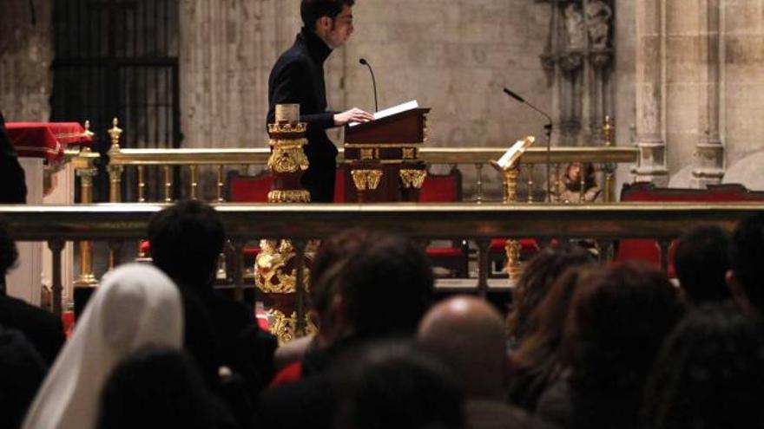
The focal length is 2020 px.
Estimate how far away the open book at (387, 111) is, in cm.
1036.7
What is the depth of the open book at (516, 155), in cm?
1228.1
